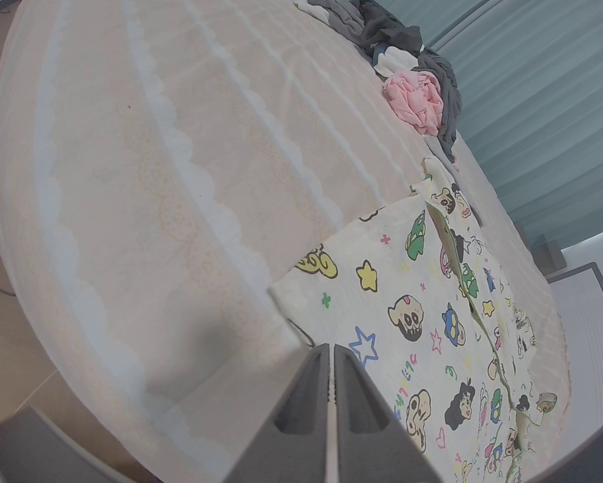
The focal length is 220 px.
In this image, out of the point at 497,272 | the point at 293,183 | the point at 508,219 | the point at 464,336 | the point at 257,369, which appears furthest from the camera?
the point at 508,219

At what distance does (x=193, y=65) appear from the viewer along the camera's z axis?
142 mm

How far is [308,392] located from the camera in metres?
0.06

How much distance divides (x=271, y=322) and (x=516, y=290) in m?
0.73

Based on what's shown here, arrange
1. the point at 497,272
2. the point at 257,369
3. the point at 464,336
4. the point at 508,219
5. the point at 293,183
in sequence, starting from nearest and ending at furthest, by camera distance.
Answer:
the point at 257,369 < the point at 293,183 < the point at 464,336 < the point at 497,272 < the point at 508,219

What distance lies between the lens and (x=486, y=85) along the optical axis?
0.84m

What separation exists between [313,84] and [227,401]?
0.30 metres

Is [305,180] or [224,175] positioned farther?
[305,180]

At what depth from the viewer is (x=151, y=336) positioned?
0.272ft

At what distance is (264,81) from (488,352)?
420mm

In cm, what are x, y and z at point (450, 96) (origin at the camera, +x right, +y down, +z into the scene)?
(32.3, -32.7, 35.6)

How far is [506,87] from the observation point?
0.77m

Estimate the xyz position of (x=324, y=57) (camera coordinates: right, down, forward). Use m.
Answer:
(0.029, -0.302, 0.290)

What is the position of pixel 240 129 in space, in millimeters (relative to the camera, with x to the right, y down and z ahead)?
(-46, -80, 145)

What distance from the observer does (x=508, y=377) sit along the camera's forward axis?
21.7 centimetres

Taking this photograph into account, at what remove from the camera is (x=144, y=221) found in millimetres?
96

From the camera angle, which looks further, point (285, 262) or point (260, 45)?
point (260, 45)

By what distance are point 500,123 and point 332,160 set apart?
5.062ft

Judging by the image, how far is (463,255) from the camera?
0.26 metres

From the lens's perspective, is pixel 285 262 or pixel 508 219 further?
pixel 508 219

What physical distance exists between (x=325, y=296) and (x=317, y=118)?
17.3 cm

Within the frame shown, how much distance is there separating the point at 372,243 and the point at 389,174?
0.394 ft

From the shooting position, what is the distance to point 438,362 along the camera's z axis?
0.516 ft
